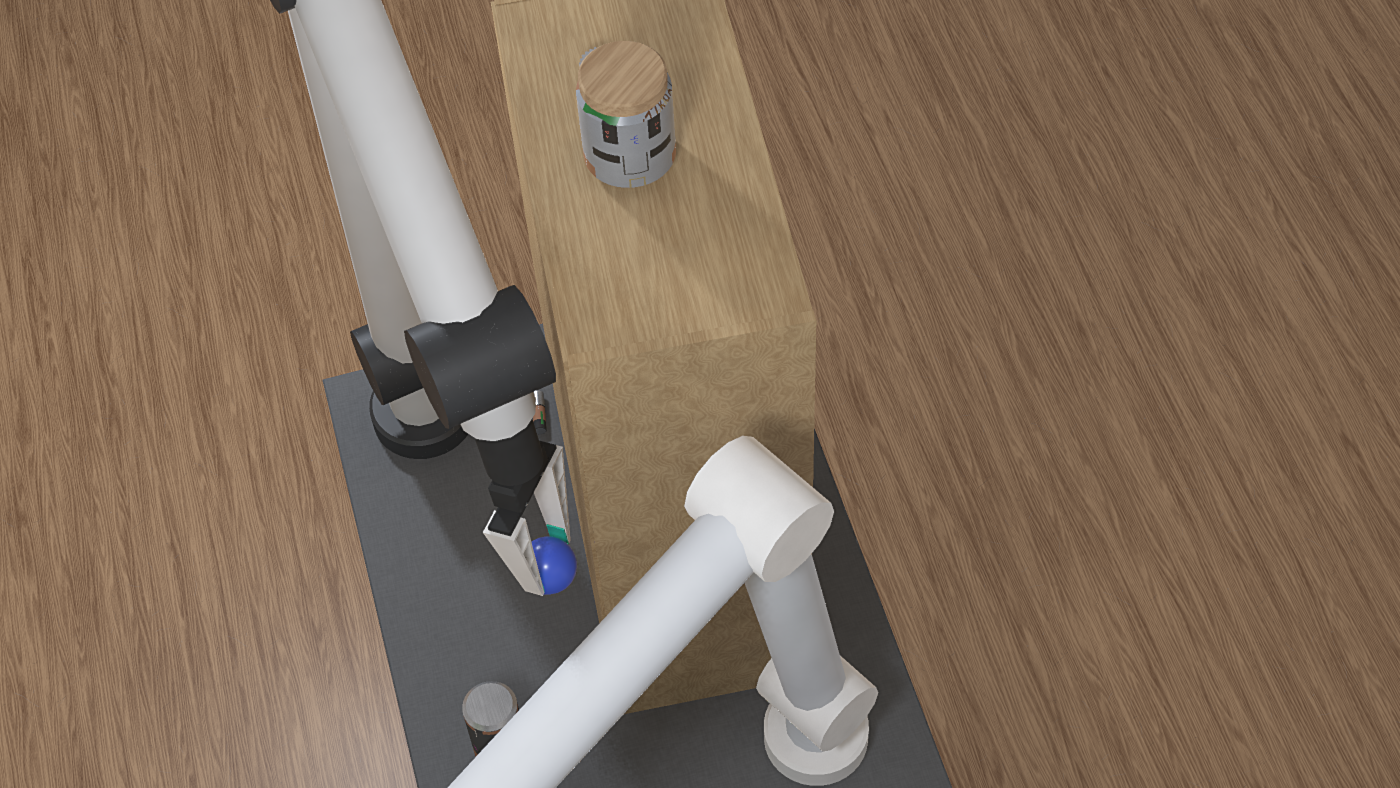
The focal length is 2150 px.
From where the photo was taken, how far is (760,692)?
6.852ft

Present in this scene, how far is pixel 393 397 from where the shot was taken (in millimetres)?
2280

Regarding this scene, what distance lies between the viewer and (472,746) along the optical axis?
212.2 cm

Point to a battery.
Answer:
(540, 413)

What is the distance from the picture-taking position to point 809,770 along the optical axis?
2.12 meters

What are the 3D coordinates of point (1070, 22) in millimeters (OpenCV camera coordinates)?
(671, -673, 3891)

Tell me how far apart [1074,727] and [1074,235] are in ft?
2.97

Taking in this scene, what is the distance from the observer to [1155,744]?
3.11 meters

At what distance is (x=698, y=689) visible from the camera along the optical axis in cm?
218.8

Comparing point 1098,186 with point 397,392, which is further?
point 1098,186

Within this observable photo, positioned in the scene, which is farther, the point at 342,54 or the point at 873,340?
the point at 873,340

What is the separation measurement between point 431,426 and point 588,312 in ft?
2.29

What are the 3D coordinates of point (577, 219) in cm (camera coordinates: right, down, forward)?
(-10.0, -14.2, 175.4)

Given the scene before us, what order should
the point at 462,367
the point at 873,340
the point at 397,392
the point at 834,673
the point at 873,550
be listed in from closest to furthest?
the point at 462,367, the point at 834,673, the point at 397,392, the point at 873,550, the point at 873,340

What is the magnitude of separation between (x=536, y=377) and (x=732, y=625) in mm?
466

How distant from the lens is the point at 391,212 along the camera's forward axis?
1.72 metres

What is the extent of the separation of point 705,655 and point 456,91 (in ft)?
6.39

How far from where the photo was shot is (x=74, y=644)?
10.685 ft
